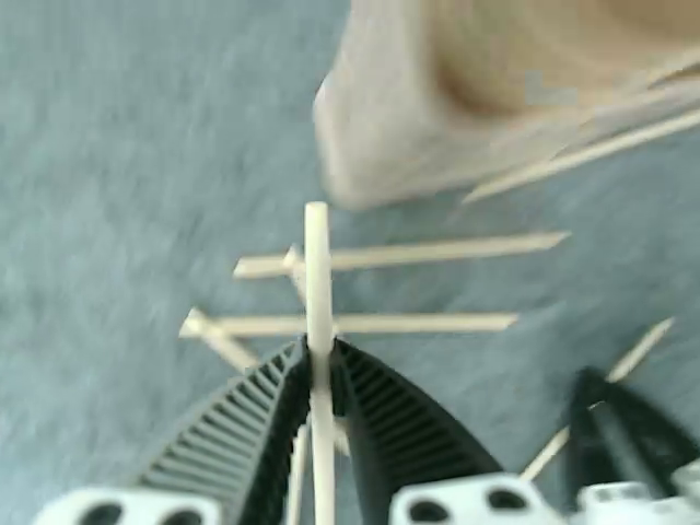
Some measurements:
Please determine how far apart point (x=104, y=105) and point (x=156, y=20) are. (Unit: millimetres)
49 millimetres
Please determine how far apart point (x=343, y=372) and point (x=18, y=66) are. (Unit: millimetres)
234 millimetres
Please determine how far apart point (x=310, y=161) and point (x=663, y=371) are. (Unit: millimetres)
258 millimetres
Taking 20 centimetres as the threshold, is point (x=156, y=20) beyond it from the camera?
Yes
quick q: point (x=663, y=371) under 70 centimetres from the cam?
Yes
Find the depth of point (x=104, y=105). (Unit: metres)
0.246 metres
